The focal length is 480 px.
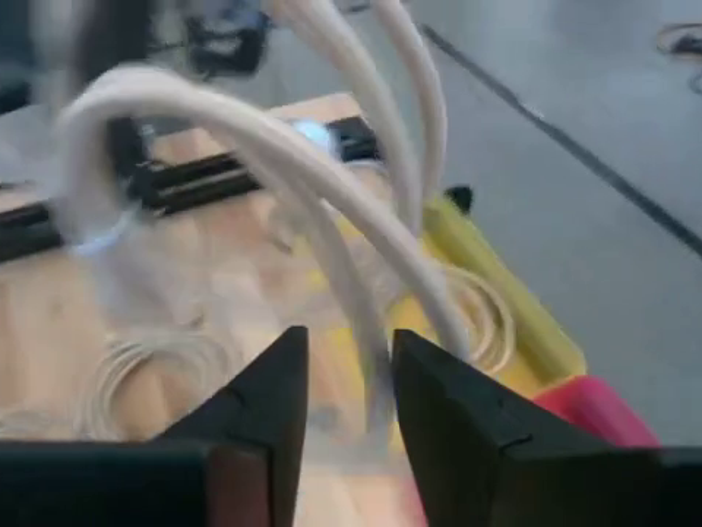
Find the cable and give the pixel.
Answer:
(275, 166)

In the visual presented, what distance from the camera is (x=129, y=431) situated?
0.43 meters

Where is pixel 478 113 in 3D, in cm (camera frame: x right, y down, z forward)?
(59.7, -70.6, 232.0)

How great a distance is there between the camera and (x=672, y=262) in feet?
5.80

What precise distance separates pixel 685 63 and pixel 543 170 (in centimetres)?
131.7

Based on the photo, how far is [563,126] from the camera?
7.487 feet

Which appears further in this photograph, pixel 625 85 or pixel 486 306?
pixel 625 85

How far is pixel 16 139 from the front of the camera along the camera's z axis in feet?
2.26

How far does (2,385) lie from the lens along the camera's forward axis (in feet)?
1.48

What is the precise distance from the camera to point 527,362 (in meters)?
0.50

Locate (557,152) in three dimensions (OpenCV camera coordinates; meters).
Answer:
(0.886, -0.476, 2.149)

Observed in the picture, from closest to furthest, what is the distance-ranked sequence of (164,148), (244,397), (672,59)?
(244,397) → (164,148) → (672,59)

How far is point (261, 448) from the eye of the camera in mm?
57

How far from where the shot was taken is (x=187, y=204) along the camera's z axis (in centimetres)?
61.8

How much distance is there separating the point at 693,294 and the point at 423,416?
6.359 feet

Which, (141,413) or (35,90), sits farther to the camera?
(35,90)

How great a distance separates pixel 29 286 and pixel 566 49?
9.791 feet

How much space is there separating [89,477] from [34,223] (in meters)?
0.66
